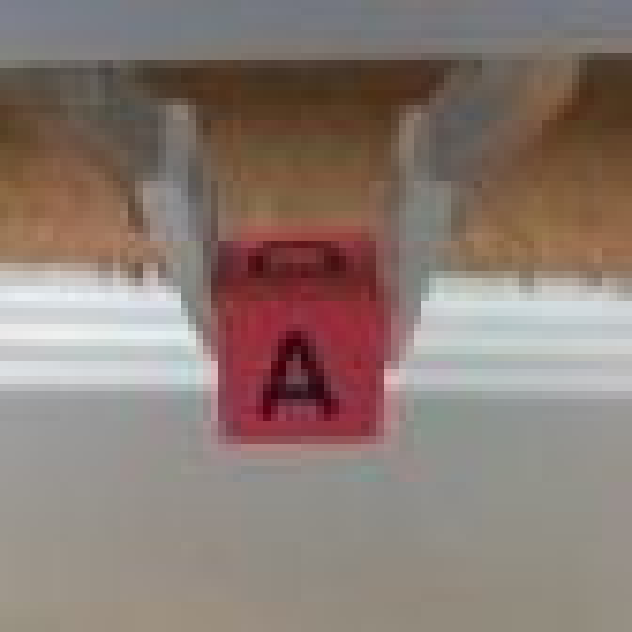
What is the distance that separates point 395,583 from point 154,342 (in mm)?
158

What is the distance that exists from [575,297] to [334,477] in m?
0.119

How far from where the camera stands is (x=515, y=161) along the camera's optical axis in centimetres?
33.5

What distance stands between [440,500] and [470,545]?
0.100 feet

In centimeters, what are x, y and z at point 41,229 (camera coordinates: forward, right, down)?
(30.0, -10.6, -3.3)

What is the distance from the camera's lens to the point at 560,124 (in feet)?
1.129

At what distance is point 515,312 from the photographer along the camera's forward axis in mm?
300

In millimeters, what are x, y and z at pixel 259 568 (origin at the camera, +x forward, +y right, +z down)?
(341, -27, 108)

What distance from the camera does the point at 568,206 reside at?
0.327 meters

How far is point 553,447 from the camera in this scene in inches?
12.49

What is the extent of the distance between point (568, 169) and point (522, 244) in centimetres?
4.5

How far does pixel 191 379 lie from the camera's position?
28.8 cm

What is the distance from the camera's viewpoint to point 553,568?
1.164 ft

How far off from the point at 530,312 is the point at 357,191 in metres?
0.087

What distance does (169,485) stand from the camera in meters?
0.317

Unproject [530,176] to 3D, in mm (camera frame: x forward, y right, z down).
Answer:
(332, 86, -59)

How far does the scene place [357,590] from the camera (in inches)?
13.83

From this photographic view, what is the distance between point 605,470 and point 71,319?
0.218 m
